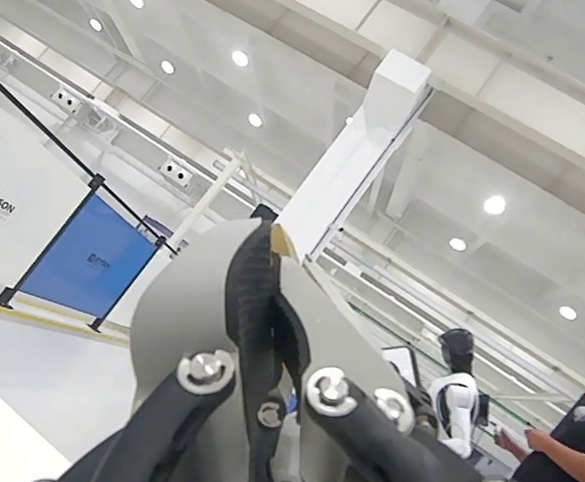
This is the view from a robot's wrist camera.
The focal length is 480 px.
1. Quick one: depth of the key @ x=277, y=243?
approx. 0.14 meters
2. Kindly provide the distance between the surface at x=505, y=73 and the surface at x=455, y=286.
approx. 3.06 meters
3. Of the surface at x=455, y=286 and the surface at x=402, y=87, which sits deeper in the scene?
the surface at x=455, y=286
4. Camera-to-surface at x=167, y=102 range?
approx. 7.57 meters
5. what is distance of the surface at x=505, y=73 to the camera
approx. 5.13 meters
6. depth of the surface at x=582, y=76
approx. 5.00 meters
7. From where this photo was taken, how far away is the surface at x=398, y=32?
approx. 5.41 meters
